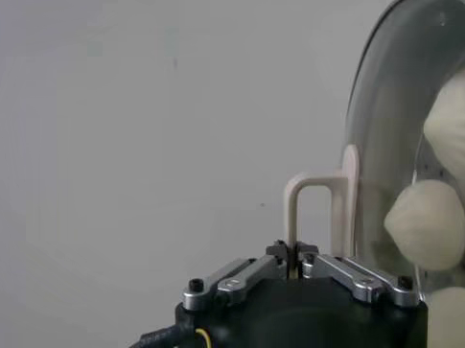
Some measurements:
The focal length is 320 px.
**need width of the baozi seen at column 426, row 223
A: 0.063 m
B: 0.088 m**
A

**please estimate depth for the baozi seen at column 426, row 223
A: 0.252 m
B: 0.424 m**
A

